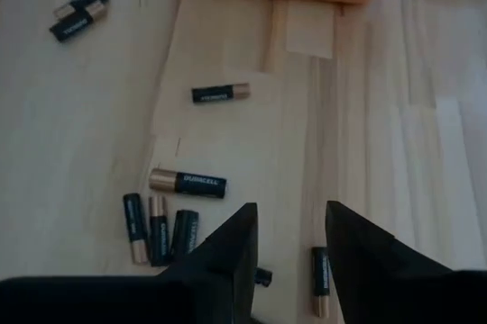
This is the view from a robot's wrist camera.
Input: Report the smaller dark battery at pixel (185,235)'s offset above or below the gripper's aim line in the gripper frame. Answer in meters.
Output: Move the gripper 0.047m down.
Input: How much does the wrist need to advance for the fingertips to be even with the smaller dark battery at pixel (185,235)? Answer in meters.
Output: 0.055m or so.
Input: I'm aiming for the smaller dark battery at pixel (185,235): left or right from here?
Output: That's left.
